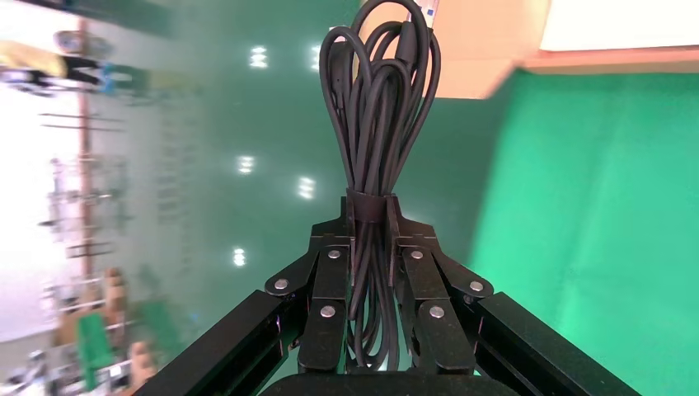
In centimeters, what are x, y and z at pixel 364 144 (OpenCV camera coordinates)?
(0.6, -2.4, 14.9)

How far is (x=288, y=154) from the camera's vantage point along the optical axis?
2.402 ft

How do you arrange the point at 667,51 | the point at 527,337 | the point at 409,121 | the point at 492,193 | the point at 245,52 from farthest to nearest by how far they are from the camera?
the point at 245,52, the point at 492,193, the point at 667,51, the point at 409,121, the point at 527,337

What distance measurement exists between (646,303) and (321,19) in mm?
609

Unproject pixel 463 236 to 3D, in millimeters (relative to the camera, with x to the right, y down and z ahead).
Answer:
(148, 44, 467)

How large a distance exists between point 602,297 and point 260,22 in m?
0.781

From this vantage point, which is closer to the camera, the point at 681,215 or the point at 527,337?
the point at 527,337

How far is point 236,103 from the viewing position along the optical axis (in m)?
0.874

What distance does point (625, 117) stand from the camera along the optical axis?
0.341 meters

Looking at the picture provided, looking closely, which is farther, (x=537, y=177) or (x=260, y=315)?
(x=537, y=177)

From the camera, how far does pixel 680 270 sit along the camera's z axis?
32.1 centimetres

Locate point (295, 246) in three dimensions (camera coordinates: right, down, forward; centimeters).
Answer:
(-11.2, 9.0, 73.7)

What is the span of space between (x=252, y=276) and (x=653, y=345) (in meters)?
0.757

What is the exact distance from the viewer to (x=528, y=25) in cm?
39.1

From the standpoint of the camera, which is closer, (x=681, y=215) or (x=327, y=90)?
(x=327, y=90)

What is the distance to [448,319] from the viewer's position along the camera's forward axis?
0.090 m

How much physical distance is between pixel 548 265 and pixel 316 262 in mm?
363

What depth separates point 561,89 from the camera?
377 mm

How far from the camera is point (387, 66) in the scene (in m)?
0.140

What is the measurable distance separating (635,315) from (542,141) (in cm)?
19.5

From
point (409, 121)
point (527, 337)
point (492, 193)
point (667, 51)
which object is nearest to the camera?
point (527, 337)

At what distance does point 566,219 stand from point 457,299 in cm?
33.9

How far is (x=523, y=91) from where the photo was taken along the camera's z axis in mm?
404
